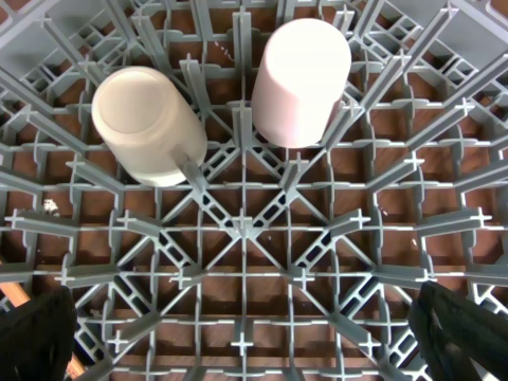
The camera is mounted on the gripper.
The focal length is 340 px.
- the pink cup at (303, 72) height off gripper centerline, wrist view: 5 cm up
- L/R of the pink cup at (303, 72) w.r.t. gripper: right
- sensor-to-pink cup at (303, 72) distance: 23 cm
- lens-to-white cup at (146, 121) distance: 22 cm
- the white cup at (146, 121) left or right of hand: left
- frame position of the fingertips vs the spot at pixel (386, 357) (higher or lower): higher
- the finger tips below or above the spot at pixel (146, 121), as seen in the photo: below
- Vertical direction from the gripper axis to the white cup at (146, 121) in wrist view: up
